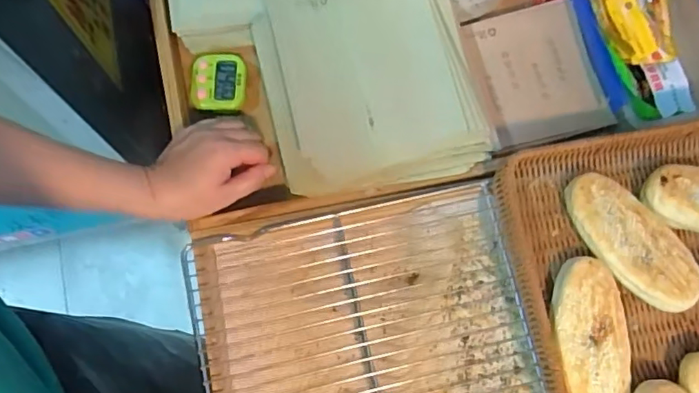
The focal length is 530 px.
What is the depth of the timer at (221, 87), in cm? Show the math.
Opposite edges: (218, 52), (218, 113)
Real size ≈ 6.6 cm
Size in the image = 113 − 52 = 61 px
Distance = focal length × real size / size in the image = 530 × 6.6 / 61 = 57.3 cm
